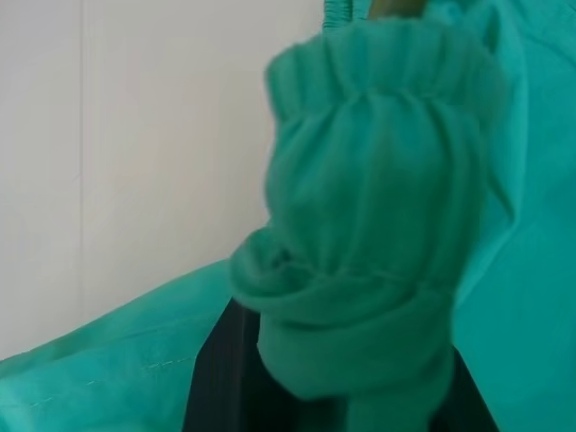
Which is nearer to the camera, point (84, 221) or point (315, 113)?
point (315, 113)

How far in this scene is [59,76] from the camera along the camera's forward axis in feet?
1.06

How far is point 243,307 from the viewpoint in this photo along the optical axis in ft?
0.22

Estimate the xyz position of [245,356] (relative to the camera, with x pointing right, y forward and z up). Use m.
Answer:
(-0.006, 0.061, -0.021)

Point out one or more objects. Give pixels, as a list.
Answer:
- waistband (370, 212)

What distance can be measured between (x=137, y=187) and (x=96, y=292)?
0.220 feet

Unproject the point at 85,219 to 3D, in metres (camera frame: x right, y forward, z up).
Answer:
(-0.128, 0.259, -0.002)

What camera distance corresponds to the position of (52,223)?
0.27m

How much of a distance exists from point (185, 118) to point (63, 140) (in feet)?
0.34

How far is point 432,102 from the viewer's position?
68 mm

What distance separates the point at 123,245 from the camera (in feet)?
0.79

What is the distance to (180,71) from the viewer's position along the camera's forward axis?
277 millimetres

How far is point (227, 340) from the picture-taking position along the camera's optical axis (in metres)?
0.06

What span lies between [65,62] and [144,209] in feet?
0.57

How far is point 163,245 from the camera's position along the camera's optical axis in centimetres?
23.1

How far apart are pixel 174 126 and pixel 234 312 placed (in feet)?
0.71

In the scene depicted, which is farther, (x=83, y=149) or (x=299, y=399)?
(x=83, y=149)
